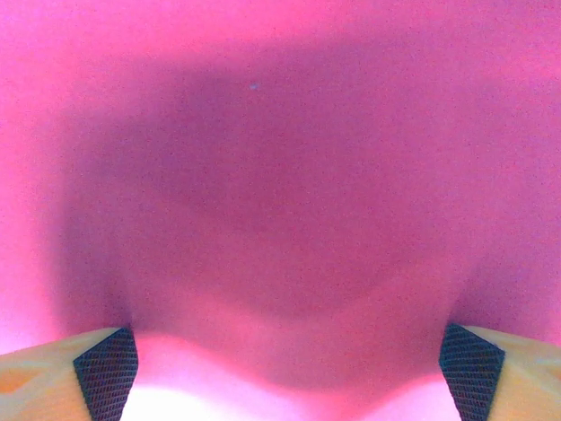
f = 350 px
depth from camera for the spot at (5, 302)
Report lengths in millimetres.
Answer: 91 mm
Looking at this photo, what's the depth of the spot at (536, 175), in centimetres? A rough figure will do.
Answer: 8 cm
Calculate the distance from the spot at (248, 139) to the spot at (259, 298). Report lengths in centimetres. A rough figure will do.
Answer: 4 cm
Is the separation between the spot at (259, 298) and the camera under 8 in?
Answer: Yes
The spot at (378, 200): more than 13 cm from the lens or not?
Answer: No
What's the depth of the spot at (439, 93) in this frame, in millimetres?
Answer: 78 mm
